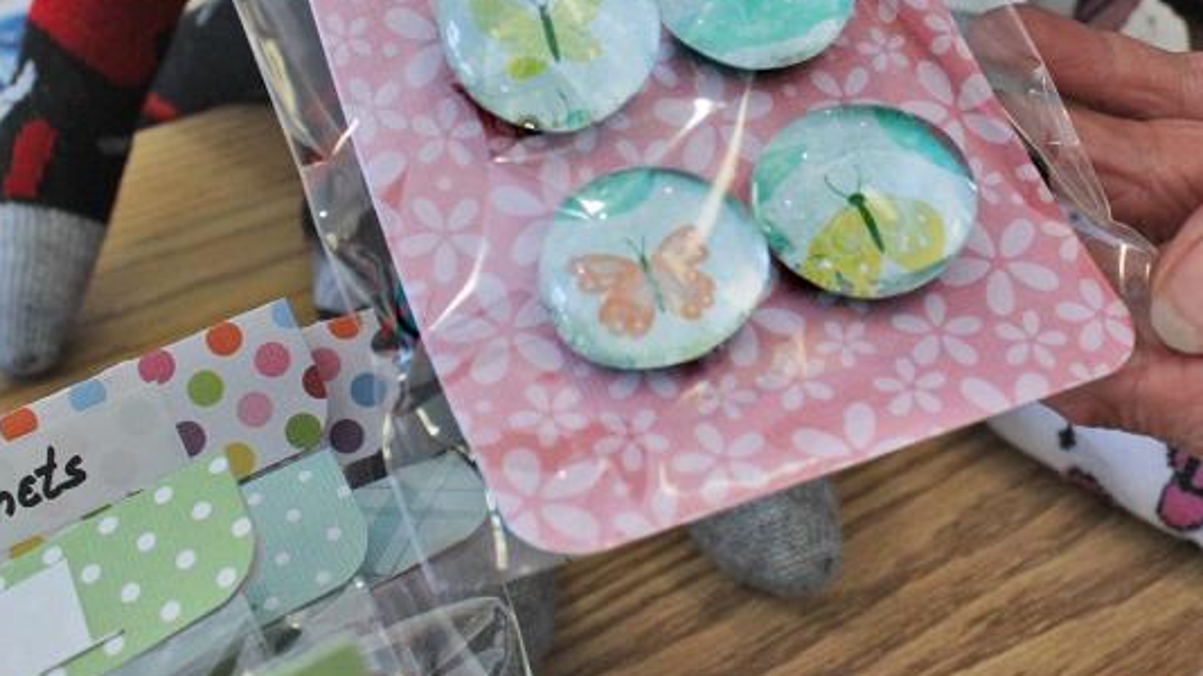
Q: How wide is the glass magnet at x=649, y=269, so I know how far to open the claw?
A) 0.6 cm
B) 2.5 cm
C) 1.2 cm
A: B
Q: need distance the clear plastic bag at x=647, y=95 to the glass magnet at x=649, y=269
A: 3.0 cm
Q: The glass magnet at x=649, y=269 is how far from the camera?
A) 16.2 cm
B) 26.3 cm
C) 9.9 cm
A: B
